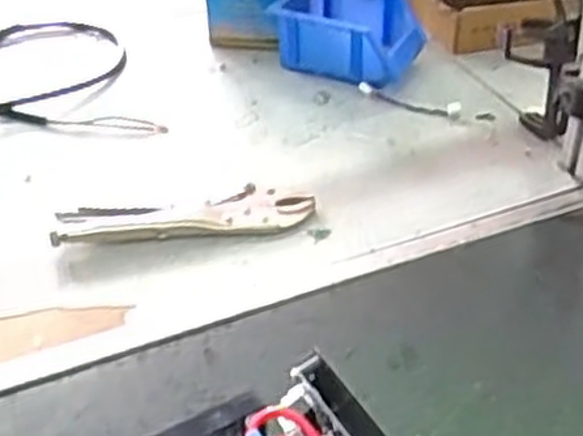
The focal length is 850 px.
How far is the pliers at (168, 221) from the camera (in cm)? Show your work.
Opposite edges: (57, 221), (316, 205)
Physical size parallel to the image plane ≈ 22.1 cm
Size in the image = √((316 − 57)² + (221 − 205)²) = 259 px
Depth = focal length × physical size ÷ size in the image = 850 × 22.1 ÷ 259 = 72.5 cm
